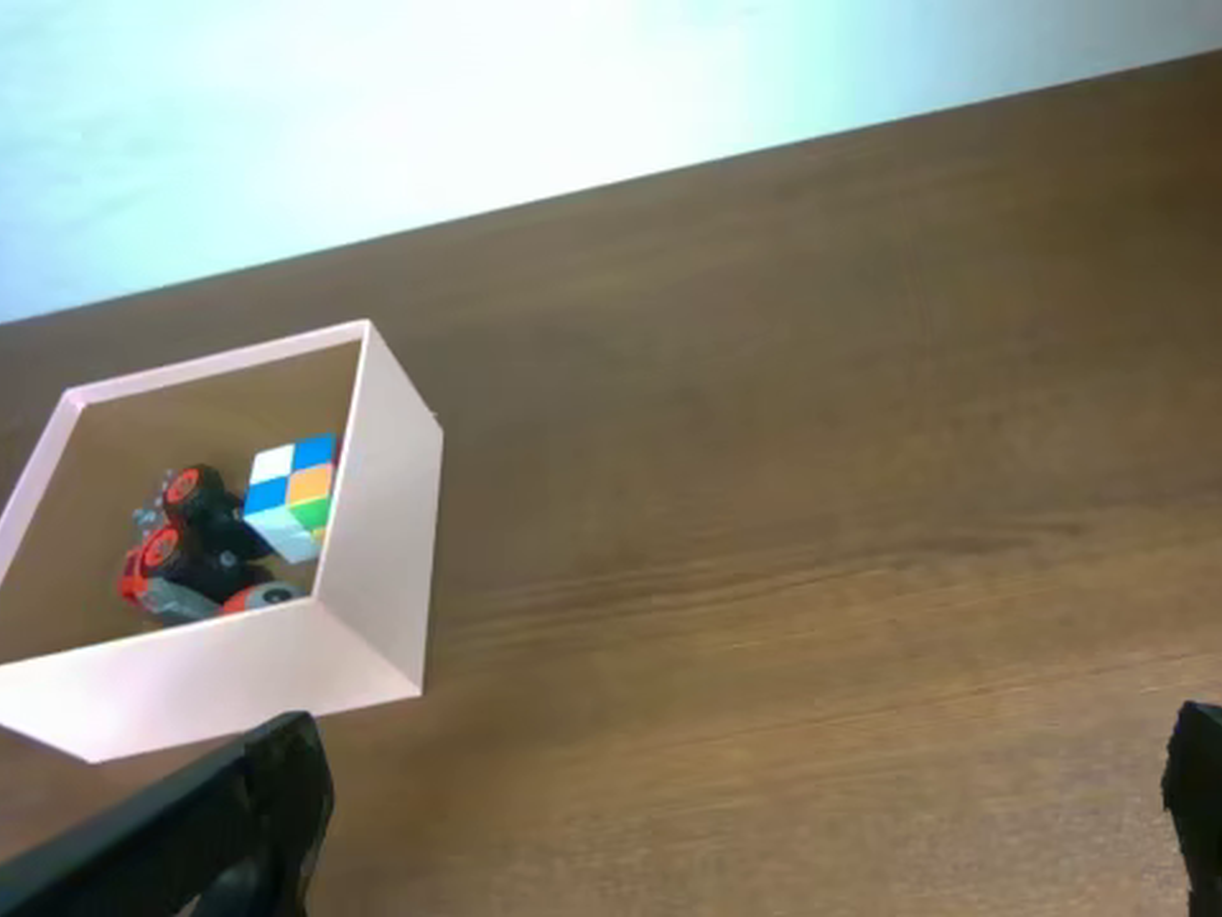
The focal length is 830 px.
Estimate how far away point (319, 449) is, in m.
0.483
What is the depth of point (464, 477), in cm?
52.2
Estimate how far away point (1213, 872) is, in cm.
8.1
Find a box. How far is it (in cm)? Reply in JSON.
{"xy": [52, 661], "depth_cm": 35.6}
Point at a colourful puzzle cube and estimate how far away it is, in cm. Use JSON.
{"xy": [294, 469], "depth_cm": 47.5}
